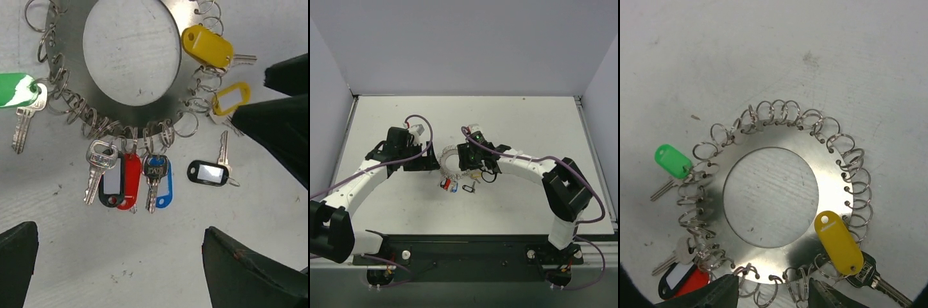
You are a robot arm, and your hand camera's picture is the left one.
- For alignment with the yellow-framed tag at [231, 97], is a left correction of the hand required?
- nope
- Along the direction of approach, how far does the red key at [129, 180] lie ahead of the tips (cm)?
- It's 9.7 centimetres.
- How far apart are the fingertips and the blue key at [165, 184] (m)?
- Around 0.145 metres to the blue key at [165, 184].
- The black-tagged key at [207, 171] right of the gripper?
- yep
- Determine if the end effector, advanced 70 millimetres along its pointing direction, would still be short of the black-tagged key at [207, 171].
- yep
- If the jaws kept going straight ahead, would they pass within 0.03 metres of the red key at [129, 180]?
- nope
